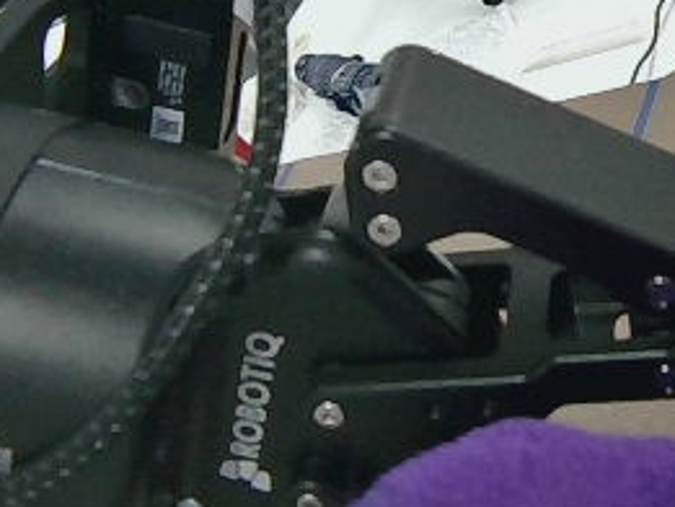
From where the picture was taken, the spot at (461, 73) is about nine inches away.
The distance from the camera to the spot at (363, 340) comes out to nine inches.
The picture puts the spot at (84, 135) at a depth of nine inches.
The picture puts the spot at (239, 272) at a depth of nine inches.
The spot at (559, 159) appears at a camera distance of eight inches.
